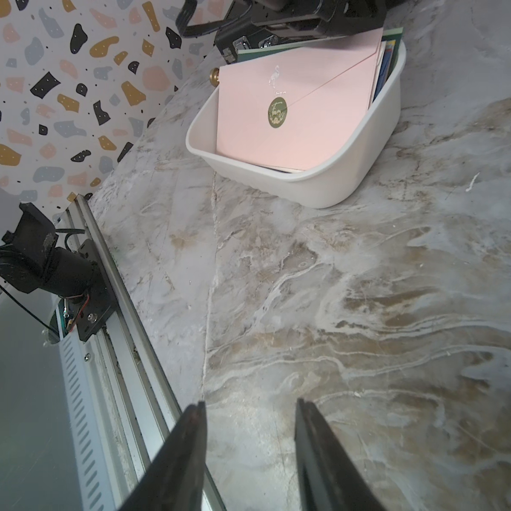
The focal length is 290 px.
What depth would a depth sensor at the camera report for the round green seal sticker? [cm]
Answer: 32.1 centimeters.
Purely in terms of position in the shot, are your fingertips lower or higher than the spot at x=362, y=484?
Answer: Higher.
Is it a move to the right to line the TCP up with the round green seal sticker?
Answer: Yes.
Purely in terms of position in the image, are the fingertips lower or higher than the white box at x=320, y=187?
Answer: Lower.
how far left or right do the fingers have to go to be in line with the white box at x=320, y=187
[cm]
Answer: 5.9 centimeters right.
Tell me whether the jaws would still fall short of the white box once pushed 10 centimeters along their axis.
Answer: Yes.
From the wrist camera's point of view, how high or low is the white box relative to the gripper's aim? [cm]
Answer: 2.4 centimeters up.
